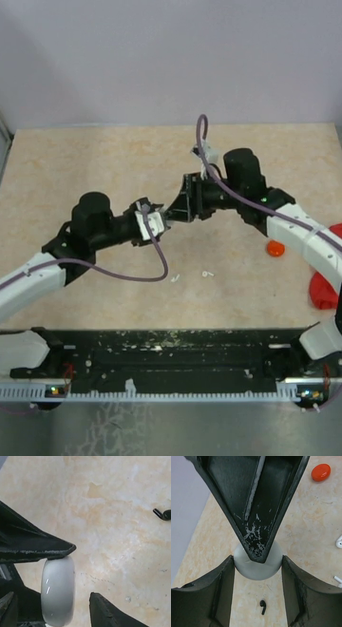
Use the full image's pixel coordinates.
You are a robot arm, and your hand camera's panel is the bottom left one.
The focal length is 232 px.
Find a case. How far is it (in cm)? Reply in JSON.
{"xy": [59, 592], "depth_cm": 13.6}
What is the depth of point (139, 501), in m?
0.35
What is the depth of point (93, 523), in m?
0.41
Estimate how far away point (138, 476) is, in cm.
36.1
